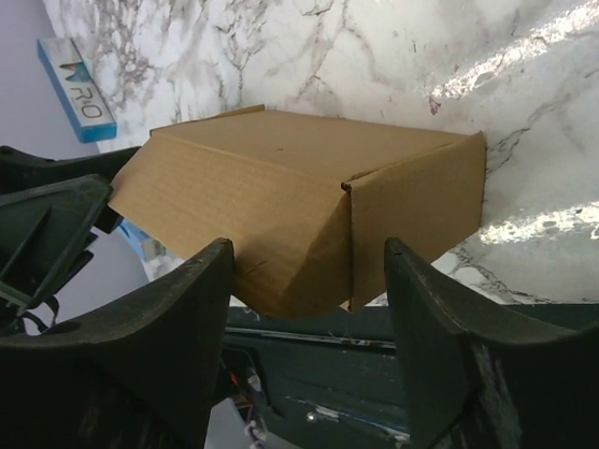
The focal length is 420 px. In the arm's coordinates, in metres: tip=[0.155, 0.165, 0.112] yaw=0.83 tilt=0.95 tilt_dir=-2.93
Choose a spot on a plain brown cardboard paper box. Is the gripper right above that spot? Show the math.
Plain brown cardboard paper box: at (308, 193)
Going straight down, the gripper lands at: (309, 249)
Gap right in the picture ≈ -0.005 m
Gap up in the picture ≈ 0.019 m
Picture right, in the arm's axes = (cos(yaw), sin(yaw)) = (cos(0.83), sin(0.83)) = (0.675, 0.738)
Picture up, in the arm's axes = (-sin(yaw), cos(yaw)) = (-0.738, 0.675)
Move = gap right × picture right + gap up × picture up = -0.005 × (0.675, 0.738) + 0.019 × (-0.738, 0.675) = (-0.017, 0.009) m
Target = tip + move = (0.155, 0.165) + (-0.017, 0.009) = (0.138, 0.174) m
Length of the move = √((-0.017)² + 0.009²) = 0.019 m
Lined up (within 0.02 m)? 0.019 < 0.02, so yes
